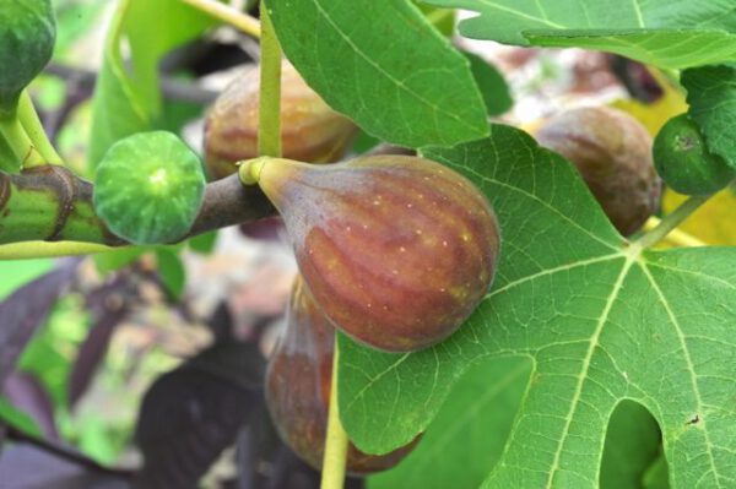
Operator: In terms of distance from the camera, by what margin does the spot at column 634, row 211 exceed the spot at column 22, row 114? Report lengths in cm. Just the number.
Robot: 8.3
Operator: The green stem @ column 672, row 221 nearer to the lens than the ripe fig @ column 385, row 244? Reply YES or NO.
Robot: NO
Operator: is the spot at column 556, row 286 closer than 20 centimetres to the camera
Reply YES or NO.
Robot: NO
